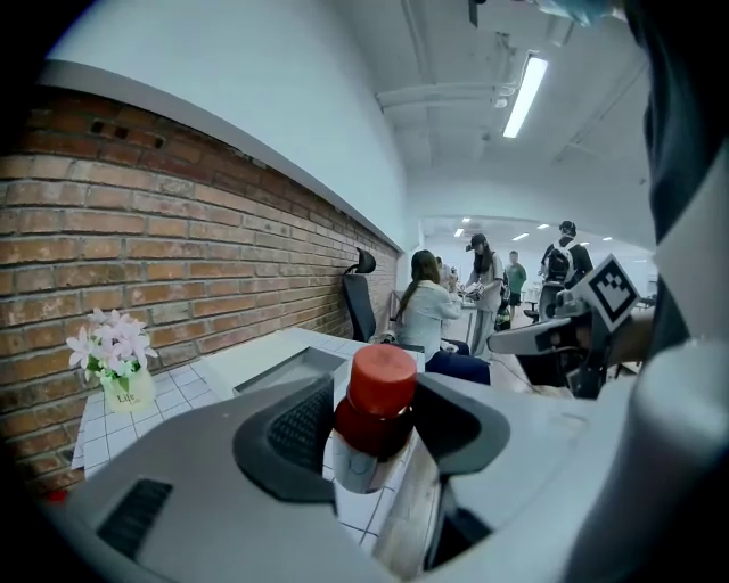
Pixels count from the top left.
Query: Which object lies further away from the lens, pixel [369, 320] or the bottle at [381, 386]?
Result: pixel [369, 320]
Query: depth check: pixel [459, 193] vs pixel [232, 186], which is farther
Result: pixel [459, 193]
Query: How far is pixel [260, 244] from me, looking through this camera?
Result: 60.5 centimeters
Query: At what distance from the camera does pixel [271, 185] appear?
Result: 60.4 centimeters
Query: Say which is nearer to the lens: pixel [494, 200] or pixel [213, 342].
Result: pixel [213, 342]
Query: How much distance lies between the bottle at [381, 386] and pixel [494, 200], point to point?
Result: 348.9 centimeters
